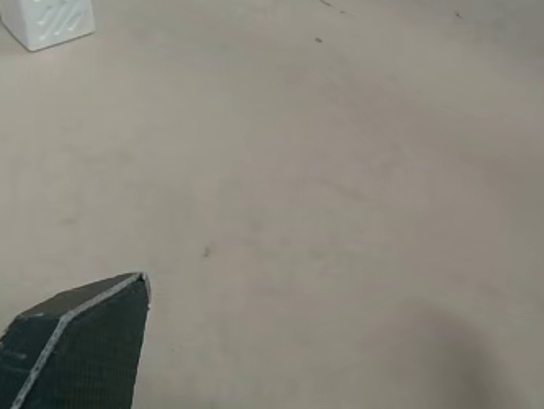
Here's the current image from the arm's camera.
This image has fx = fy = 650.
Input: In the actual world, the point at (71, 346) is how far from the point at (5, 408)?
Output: 0.5 inches
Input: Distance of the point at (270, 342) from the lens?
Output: 4.8 inches
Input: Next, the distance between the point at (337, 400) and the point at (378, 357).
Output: 0.5 inches
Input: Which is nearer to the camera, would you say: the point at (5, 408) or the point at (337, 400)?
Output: the point at (5, 408)
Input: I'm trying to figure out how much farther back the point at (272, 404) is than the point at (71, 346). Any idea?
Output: 1.6 inches
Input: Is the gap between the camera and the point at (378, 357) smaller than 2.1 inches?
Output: no
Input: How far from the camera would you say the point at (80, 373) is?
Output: 2.9 inches
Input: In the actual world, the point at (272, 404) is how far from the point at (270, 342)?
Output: 0.5 inches
